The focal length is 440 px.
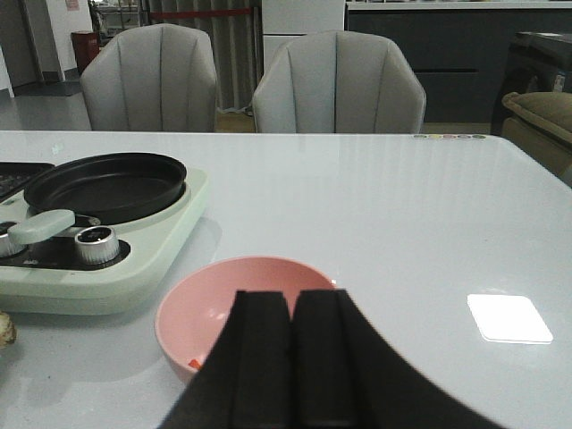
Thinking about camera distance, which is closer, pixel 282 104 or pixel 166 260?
pixel 166 260

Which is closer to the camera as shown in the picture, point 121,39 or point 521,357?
point 521,357

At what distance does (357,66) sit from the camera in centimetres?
119.4

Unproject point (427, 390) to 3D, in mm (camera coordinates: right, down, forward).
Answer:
(23, 30, 72)

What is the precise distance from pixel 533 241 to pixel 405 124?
2.189 ft

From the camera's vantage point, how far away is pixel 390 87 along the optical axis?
1163 mm

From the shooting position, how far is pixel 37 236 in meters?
0.34

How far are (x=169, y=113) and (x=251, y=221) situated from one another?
1004 millimetres

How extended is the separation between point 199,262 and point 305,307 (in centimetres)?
38.4

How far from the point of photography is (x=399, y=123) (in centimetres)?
114.5

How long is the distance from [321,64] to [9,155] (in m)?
0.79

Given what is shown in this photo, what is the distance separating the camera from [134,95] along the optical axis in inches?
58.01

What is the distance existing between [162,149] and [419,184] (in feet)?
1.54

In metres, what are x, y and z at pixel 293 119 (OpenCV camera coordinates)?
(0.011, -0.239, 1.216)

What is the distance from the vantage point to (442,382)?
1.073 feet

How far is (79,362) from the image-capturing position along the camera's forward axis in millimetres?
345

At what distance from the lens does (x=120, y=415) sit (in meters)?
0.30

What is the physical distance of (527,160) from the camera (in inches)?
30.37

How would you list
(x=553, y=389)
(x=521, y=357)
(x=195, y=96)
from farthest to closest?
(x=195, y=96), (x=521, y=357), (x=553, y=389)

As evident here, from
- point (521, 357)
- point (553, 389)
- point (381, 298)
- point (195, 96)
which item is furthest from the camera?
point (195, 96)

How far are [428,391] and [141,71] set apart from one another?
1534 millimetres

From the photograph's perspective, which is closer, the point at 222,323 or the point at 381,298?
the point at 222,323

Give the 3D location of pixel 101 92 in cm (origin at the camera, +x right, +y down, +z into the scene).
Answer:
(-60.2, -36.1, 141.0)
